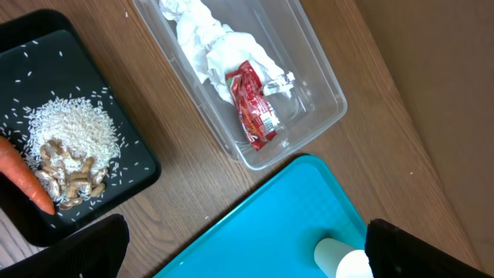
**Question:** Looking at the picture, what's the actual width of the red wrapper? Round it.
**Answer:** around 5 cm

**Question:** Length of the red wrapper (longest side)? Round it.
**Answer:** around 12 cm

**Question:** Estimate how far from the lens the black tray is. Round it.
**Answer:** around 35 cm

